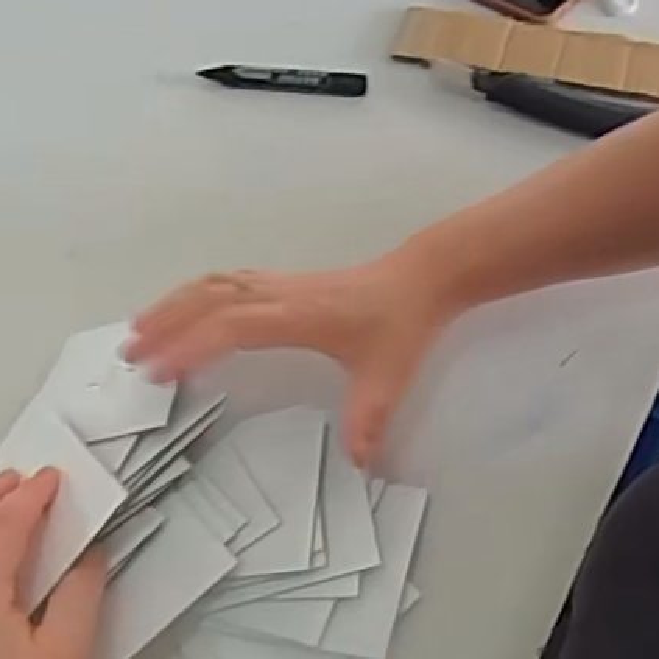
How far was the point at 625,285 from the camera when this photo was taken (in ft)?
1.695

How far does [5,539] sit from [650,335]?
13.55 inches

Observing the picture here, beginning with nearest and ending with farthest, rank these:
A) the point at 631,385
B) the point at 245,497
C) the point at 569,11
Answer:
the point at 245,497, the point at 631,385, the point at 569,11

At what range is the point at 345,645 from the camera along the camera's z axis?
40.5cm

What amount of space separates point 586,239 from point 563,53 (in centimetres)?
22.0

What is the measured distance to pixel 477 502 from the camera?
1.480ft

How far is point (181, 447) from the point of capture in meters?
0.449

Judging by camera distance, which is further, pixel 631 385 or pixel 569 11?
pixel 569 11

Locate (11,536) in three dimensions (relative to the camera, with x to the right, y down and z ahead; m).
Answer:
(-0.133, 0.088, 0.398)

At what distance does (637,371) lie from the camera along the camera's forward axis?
0.493m

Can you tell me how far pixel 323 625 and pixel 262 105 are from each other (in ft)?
1.237

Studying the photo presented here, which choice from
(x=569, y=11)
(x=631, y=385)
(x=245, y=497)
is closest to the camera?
(x=245, y=497)

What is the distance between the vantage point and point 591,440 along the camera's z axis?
1.550 feet

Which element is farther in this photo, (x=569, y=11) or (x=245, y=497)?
(x=569, y=11)

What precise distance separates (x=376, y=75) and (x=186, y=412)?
0.304 m

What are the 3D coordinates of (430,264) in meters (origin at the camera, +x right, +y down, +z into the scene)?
(0.052, -0.032, 0.460)

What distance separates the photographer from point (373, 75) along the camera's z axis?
0.644 m

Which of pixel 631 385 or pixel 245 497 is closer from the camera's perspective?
pixel 245 497

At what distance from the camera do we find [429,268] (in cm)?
45.8

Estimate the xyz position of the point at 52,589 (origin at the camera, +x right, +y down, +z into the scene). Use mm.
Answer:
(-118, 112, 401)

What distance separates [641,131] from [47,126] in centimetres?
42.3

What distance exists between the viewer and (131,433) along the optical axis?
44.7 cm
